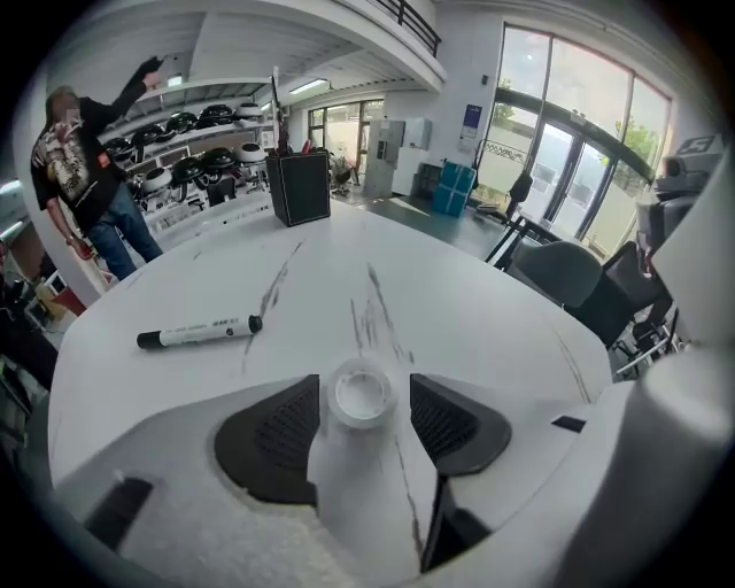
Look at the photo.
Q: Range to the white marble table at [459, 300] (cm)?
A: around 18.5 cm
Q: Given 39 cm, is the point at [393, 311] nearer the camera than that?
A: yep
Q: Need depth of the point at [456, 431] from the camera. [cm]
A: around 5.3 cm
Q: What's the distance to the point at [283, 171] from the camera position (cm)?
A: around 22.0 cm
